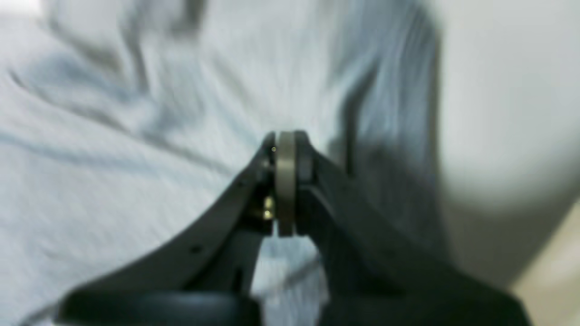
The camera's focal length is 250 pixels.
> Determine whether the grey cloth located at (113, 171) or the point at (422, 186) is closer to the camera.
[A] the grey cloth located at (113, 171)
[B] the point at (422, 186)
[B] the point at (422, 186)
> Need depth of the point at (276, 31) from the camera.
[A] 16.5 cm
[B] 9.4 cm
[A] 16.5 cm
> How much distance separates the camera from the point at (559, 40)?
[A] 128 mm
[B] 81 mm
[A] 128 mm
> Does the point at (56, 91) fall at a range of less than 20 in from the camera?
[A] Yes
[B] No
[A] Yes
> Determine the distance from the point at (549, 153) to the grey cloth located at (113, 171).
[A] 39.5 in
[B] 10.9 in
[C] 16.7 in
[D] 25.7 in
[B] 10.9 in
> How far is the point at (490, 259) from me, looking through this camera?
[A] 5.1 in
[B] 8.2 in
[A] 5.1 in
